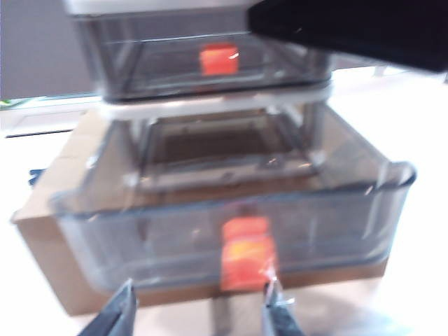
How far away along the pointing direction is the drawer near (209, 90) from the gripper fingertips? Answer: Roughly 106 millimeters.
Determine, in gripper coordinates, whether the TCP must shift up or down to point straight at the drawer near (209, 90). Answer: Up.
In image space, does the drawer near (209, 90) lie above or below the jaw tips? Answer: Above.
